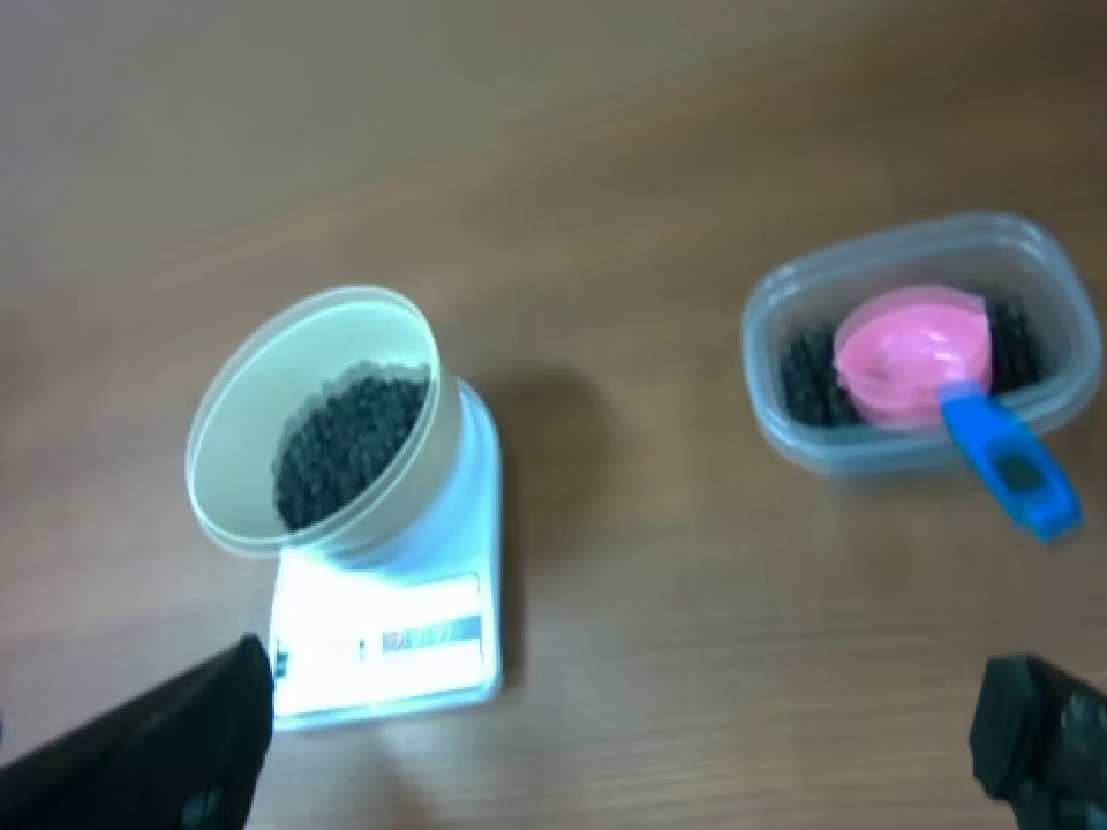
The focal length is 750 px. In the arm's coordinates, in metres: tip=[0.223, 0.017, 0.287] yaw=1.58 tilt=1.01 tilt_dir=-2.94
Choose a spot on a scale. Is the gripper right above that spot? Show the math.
Scale: pixel (383, 625)
Spot straight below the gripper: (828, 818)
Offset right in the image ≈ -0.241 m
Offset up in the image ≈ 0.101 m
Image right, in the arm's axes = (cos(yaw), sin(yaw)) = (cos(1.58), sin(1.58)) = (-0.009, 1.000)
Image up, in the arm's axes = (-sin(yaw), cos(yaw)) = (-1.000, -0.009)
Move = offset right × image right + offset up × image up = -0.241 × (-0.009, 1.000) + 0.101 × (-1.000, -0.009) = (-0.099, -0.242) m
New position = tip + move = (0.223, 0.017) + (-0.099, -0.242) = (0.124, -0.225) m
Distance to move = √((-0.099)² + (-0.242)²) = 0.261 m
Lined up (within 0.02 m)? 0.261 ≥ 0.02, so no
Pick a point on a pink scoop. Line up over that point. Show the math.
Pink scoop: pixel (912, 342)
Spot straight below the gripper: (828, 818)
Offset right in the image ≈ 0.074 m
Offset up in the image ≈ 0.215 m
Image right, in the arm's axes = (cos(yaw), sin(yaw)) = (cos(1.58), sin(1.58)) = (-0.009, 1.000)
Image up, in the arm's axes = (-sin(yaw), cos(yaw)) = (-1.000, -0.009)
Move = offset right × image right + offset up × image up = 0.074 × (-0.009, 1.000) + 0.215 × (-1.000, -0.009) = (-0.216, 0.072) m
New position = tip + move = (0.223, 0.017) + (-0.216, 0.072) = (0.007, 0.089) m
Distance to move = √((-0.216)² + 0.072²) = 0.228 m
Already lined up (within 0.02 m)? 0.228 ≥ 0.02, so no
